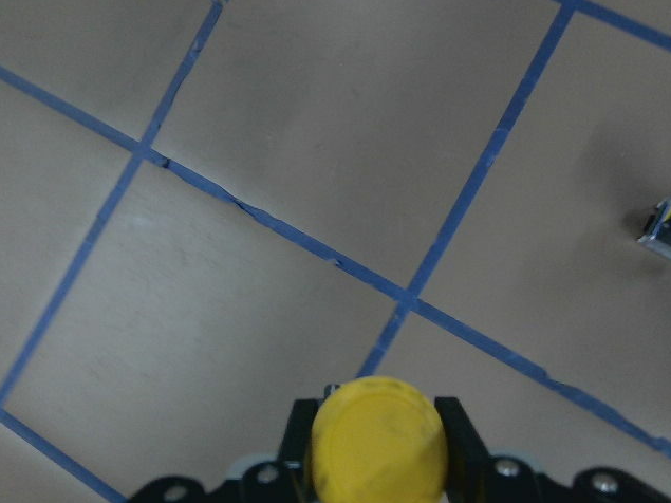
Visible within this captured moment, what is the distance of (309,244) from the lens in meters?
0.363

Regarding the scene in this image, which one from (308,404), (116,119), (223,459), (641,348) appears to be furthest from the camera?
(116,119)

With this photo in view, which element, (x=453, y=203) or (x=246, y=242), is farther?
(x=246, y=242)

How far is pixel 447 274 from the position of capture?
0.346 m

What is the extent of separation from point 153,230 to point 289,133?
0.425 feet

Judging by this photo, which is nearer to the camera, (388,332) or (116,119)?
(388,332)

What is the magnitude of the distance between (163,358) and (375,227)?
19.0 centimetres

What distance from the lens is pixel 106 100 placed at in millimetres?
396

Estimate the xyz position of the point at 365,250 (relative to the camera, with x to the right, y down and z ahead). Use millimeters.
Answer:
(21, 0, 357)

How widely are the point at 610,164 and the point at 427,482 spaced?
0.944 ft

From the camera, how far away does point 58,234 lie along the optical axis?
39.6cm

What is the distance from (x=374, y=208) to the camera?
1.172 feet

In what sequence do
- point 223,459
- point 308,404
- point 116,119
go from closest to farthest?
point 308,404 → point 223,459 → point 116,119

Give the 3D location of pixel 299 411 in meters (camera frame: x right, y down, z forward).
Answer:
(-0.011, 0.048, 0.147)

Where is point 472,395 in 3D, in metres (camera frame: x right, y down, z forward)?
(0.095, 0.100, 0.339)

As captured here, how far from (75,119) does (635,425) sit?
47.2 cm

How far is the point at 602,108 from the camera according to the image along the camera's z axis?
0.336 m

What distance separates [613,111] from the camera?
33.5 centimetres

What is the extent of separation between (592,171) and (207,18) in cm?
30.9

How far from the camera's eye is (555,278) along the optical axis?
0.335 meters

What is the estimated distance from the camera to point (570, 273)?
333mm

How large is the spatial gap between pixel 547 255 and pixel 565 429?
0.386 feet
